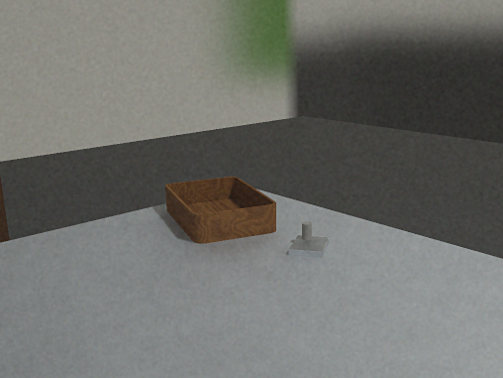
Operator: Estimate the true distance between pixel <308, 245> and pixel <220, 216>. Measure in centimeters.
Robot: 14
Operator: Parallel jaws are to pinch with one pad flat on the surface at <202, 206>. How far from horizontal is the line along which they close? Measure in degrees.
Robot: 89
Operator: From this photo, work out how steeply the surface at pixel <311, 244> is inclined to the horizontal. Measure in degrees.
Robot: 2
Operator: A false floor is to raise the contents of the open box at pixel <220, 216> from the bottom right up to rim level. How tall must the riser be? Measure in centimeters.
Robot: 4
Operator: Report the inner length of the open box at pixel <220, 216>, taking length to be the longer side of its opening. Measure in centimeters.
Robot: 20
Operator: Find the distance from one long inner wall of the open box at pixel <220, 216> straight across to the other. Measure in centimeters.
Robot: 13
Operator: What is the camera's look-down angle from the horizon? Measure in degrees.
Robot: 15
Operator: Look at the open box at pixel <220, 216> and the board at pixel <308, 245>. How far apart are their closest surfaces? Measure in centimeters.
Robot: 5
